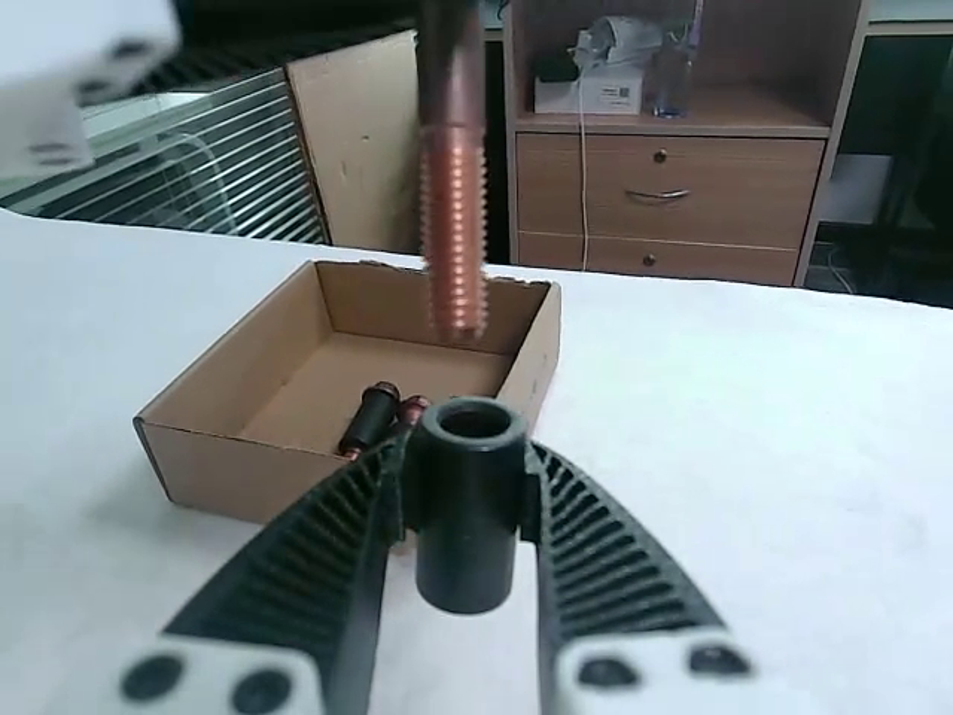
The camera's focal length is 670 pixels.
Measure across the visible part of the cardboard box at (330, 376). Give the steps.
Physical span ≈ 21.1 cm
Endpoints: (144, 444), (561, 292)
Span in pixels = √((561 − 144)² + (444 − 292)²) = 444 px
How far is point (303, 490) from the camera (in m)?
0.276
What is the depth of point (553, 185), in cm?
167.3
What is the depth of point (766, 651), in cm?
23.9
